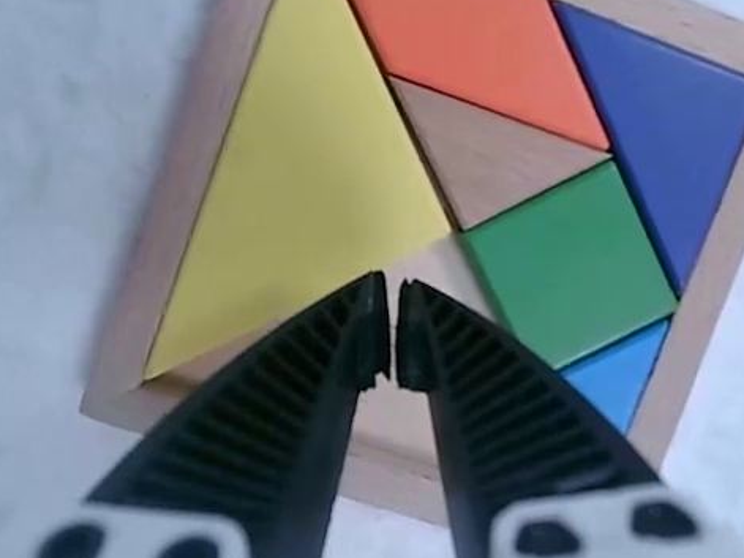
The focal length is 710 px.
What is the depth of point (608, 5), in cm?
15.3
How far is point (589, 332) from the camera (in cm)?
15.4
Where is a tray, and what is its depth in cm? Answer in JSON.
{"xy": [199, 206], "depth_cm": 15.1}
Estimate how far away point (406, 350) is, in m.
0.12
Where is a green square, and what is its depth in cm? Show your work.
Location: (569, 263)
Edge pixels: (494, 309), (645, 235)
Span in the image = sqrt((645 - 494)^2 + (309 - 235)^2) = 168 px
True span: about 3.6 cm
Depth = focal length * true span / span in the image = 710 * 3.6 / 168 = 15.2 cm
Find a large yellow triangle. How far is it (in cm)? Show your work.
Location: (310, 184)
Edge pixels: (222, 148), (448, 226)
Span in the image = sqrt((448 - 222)^2 + (226 - 148)^2) = 239 px
True span: about 5.1 cm
Depth = focal length * true span / span in the image = 710 * 5.1 / 239 = 15.2 cm
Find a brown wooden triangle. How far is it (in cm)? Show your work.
Location: (506, 158)
Edge pixels: (464, 221), (501, 117)
Span in the image = sqrt((501 - 464)^2 + (221 - 117)^2) = 110 px
True span: about 2.4 cm
Depth = focal length * true span / span in the image = 710 * 2.4 / 110 = 15.5 cm
